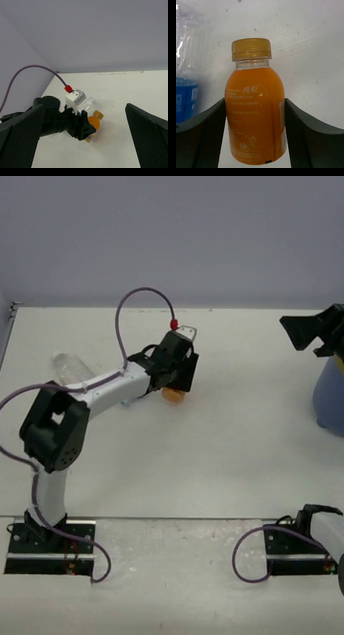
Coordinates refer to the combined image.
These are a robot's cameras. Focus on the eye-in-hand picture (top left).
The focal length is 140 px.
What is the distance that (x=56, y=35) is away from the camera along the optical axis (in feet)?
2.520

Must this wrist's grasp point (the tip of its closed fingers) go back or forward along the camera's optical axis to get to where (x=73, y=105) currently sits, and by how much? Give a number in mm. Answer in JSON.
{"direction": "forward", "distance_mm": 265}

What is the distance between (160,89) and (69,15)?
19.66 inches

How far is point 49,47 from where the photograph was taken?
88.9 centimetres

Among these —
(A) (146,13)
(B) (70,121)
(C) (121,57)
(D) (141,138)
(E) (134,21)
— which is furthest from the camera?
(C) (121,57)

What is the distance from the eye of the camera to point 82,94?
421 mm

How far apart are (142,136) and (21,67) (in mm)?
949

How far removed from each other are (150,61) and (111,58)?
19.1 centimetres

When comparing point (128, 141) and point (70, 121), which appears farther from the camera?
point (128, 141)

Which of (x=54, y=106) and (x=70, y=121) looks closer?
(x=54, y=106)

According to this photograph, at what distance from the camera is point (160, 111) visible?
0.488 meters

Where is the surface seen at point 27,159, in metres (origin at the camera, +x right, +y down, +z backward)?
(-0.043, 0.057, -0.103)

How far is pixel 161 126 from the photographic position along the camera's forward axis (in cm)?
7.8

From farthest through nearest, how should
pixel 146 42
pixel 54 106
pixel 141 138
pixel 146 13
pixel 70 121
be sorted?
pixel 146 42, pixel 146 13, pixel 70 121, pixel 54 106, pixel 141 138

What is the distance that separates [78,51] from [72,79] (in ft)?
0.660

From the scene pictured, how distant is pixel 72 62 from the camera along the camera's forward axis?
2.971 ft

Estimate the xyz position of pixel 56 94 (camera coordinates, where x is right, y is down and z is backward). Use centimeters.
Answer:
(-17.8, 6.9, -89.4)

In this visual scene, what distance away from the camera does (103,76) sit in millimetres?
771

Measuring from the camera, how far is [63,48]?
83.3 centimetres

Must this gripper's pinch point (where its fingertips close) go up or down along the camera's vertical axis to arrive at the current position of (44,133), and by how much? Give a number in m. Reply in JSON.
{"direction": "down", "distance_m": 0.112}

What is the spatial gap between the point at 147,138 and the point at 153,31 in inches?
20.69

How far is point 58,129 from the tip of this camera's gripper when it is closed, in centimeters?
27.9

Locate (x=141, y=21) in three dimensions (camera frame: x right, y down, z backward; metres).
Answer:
(0.213, -0.229, -0.500)

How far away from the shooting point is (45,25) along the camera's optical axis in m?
0.739

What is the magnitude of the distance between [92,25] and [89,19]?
2.8cm

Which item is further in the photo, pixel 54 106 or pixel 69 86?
pixel 69 86

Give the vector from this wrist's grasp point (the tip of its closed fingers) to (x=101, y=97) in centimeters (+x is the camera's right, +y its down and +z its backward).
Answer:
(8.4, 4.5, -53.2)
